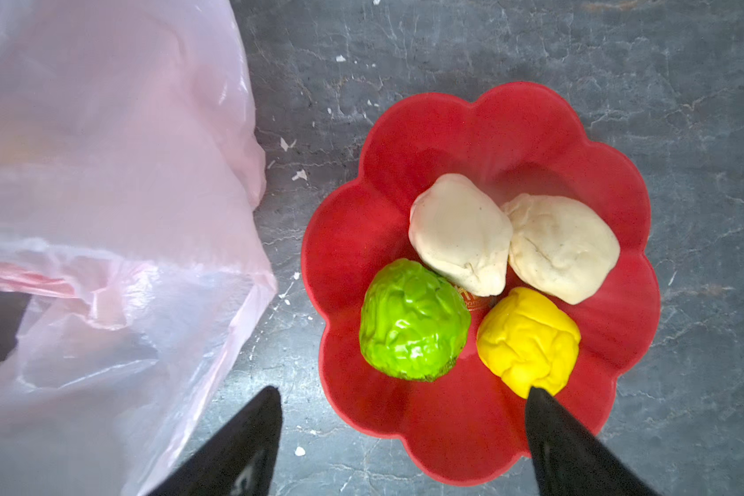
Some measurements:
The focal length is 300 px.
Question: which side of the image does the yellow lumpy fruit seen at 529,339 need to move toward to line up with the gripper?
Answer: left

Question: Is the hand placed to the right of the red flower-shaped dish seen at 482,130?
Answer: Nope

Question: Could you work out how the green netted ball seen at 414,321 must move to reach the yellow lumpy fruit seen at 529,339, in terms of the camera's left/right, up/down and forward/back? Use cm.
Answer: 7.7 to the right / 1.9 down / 2.6 forward

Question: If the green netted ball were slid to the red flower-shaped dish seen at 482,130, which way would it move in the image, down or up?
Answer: up

